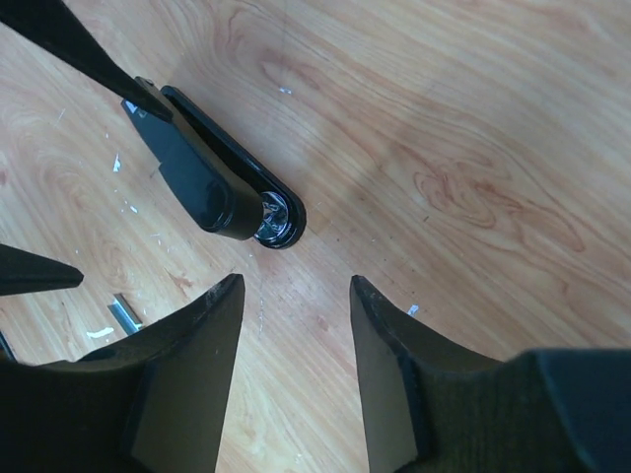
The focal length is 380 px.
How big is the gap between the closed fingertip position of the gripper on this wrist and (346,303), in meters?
0.075

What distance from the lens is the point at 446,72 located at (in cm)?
19.6

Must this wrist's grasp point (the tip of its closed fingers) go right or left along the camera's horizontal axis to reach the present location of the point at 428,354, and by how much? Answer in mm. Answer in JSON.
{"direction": "right", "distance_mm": 29}

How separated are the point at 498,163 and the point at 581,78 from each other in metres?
0.049

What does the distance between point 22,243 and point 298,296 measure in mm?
304

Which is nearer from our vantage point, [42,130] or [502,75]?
[502,75]

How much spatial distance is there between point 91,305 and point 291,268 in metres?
0.195

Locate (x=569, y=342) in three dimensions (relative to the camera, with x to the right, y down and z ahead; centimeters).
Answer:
(11.5, 4.9, 17.0)

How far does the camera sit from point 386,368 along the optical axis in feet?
0.262

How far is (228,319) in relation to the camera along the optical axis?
4.75 inches

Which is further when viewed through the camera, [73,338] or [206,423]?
[73,338]

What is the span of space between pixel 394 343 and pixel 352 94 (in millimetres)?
171

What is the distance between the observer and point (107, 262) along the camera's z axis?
30.9cm

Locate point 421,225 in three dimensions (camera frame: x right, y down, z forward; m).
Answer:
(0.057, -0.005, 0.200)

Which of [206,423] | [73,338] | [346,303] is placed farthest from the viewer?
[73,338]

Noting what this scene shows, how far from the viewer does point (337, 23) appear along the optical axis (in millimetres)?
223

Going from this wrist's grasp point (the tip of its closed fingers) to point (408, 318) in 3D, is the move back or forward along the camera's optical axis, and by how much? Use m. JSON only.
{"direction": "back", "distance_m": 0.050}

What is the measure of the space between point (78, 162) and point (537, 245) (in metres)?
0.350

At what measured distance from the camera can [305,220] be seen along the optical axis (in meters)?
0.228

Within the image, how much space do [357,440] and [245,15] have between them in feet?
0.897

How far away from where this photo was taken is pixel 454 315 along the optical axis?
191 millimetres

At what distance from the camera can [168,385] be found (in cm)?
7.1

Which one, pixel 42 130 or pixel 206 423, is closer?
pixel 206 423

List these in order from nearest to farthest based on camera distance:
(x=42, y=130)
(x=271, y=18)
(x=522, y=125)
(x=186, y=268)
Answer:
(x=522, y=125)
(x=271, y=18)
(x=186, y=268)
(x=42, y=130)

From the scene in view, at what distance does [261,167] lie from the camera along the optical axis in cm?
24.2

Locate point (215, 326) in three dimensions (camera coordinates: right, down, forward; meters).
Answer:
(-0.027, 0.025, 0.105)

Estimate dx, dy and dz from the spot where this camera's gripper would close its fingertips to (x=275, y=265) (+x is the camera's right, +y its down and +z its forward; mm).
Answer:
(-17, 0, 89)
